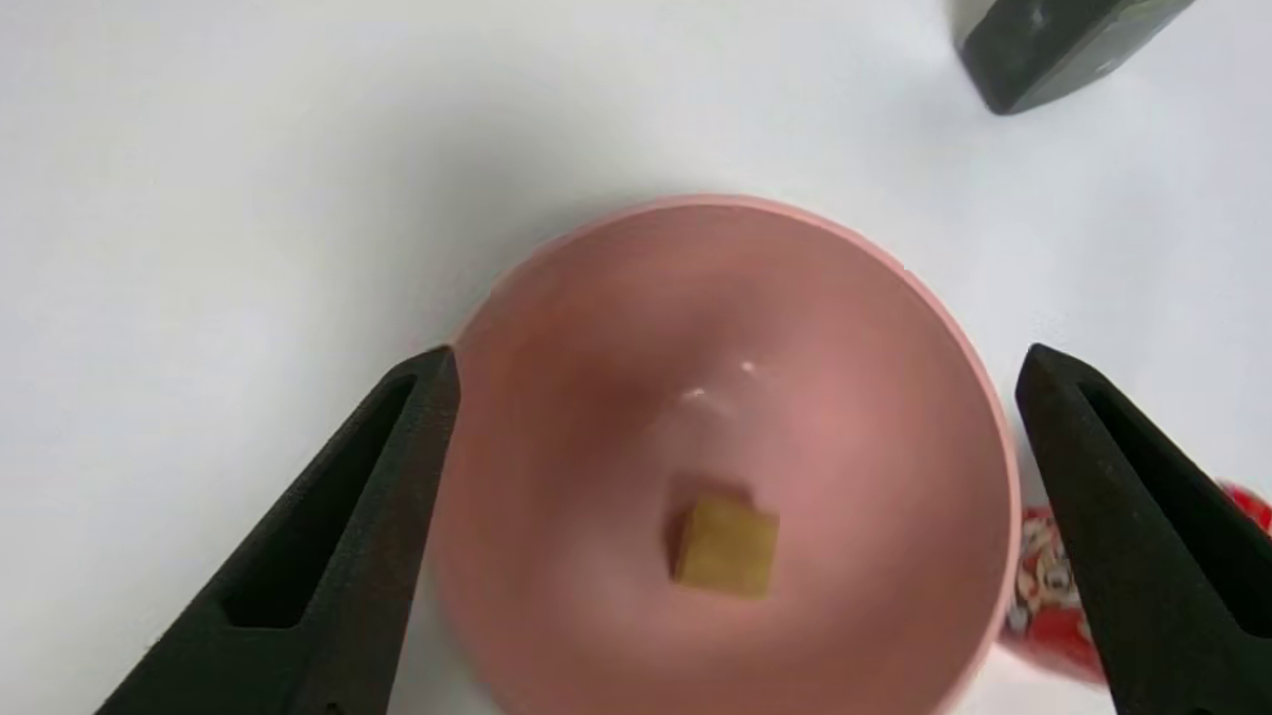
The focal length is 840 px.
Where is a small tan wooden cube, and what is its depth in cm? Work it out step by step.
Position in the image: (727, 547)
Endpoints: (683, 536), (773, 556)
Apparent size = √((773 - 683)² + (556 - 536)²) = 92 px
Actual size ≈ 2.8 cm
Depth = focal length · actual size / apparent size = 840 · 2.8 / 92 = 25.6 cm
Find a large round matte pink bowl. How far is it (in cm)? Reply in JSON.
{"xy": [710, 350], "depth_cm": 27.0}
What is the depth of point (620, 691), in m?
0.231
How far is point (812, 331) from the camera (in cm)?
25.7
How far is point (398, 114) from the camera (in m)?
0.293
